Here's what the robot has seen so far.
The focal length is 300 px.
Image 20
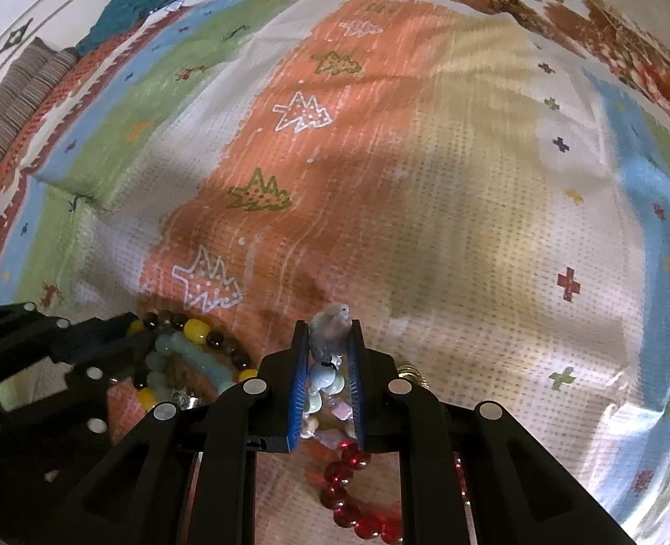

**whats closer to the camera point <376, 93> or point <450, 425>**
point <450, 425>

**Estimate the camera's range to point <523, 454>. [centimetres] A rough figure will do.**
5 cm

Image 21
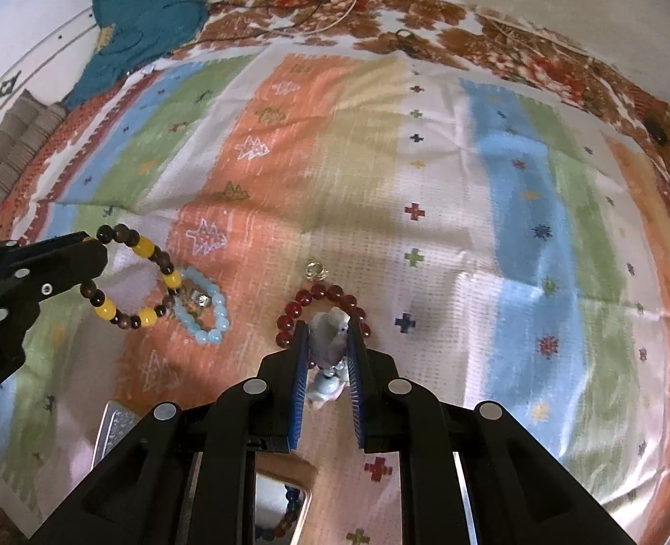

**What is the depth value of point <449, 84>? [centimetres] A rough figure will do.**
38 cm

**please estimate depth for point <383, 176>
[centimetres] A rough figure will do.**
29 cm

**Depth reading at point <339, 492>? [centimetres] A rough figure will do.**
17 cm

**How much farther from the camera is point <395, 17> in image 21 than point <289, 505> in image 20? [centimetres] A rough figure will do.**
38 cm

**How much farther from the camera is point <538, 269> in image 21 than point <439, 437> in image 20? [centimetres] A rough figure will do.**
18 cm

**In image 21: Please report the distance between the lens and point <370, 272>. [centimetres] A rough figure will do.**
25 cm

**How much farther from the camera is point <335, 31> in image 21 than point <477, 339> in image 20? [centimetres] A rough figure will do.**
35 cm

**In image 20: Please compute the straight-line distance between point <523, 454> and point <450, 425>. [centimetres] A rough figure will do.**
2 cm

